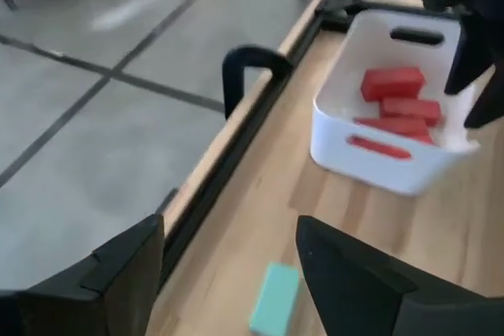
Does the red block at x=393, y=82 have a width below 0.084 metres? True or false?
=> true
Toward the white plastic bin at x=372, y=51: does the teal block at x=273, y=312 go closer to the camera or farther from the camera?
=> farther
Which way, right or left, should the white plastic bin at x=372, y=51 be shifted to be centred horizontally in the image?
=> left
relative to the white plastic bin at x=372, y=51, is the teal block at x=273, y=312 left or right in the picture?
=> left
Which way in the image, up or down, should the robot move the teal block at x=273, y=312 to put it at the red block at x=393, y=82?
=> up
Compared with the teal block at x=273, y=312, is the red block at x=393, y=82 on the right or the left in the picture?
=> right
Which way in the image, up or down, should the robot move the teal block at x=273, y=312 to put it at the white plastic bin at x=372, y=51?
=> up
